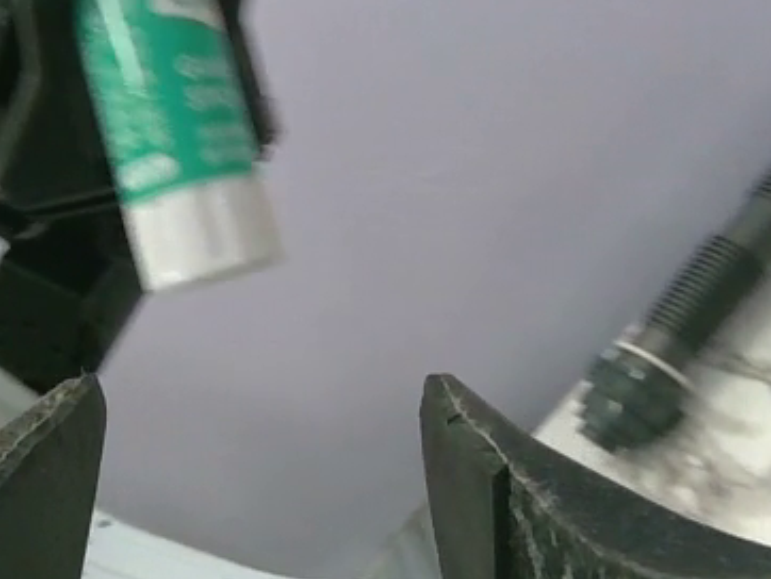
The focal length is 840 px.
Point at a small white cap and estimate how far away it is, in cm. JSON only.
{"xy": [207, 233], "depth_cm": 10.3}
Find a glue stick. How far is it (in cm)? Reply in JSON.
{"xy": [160, 67], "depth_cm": 10.3}
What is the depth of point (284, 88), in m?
0.681
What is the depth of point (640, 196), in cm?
71.8
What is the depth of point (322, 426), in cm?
76.0
